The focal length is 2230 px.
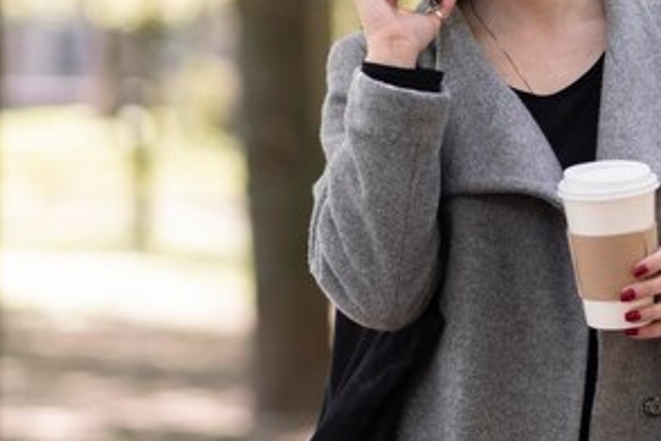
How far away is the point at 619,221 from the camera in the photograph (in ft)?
8.40

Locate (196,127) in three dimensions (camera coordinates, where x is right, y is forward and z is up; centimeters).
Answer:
(-241, 4008, 168)

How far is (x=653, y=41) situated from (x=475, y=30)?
0.23 meters

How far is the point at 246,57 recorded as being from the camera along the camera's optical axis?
12320mm

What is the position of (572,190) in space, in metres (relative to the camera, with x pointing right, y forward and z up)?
(0.28, 2.58, 0.04)

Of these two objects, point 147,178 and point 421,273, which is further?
point 147,178

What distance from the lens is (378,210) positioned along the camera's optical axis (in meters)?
2.68

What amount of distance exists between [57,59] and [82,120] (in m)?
20.0

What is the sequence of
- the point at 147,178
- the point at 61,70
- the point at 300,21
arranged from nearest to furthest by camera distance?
the point at 300,21 → the point at 147,178 → the point at 61,70

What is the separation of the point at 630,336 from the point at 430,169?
1.05 feet

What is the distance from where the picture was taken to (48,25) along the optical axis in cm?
6221

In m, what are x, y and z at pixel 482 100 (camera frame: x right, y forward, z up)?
(0.19, 2.83, 0.15)

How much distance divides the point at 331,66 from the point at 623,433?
61 centimetres

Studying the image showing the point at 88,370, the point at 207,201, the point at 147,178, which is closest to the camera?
the point at 88,370

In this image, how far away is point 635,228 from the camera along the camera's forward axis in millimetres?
2569

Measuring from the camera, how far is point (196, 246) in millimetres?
25492

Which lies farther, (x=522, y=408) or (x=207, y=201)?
(x=207, y=201)

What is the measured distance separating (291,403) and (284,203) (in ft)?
3.71

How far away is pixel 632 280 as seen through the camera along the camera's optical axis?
261 cm

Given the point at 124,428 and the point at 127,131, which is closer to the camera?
the point at 124,428

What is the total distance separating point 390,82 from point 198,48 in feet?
171

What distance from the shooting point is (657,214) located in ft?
9.28

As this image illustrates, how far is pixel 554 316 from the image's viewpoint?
280 centimetres
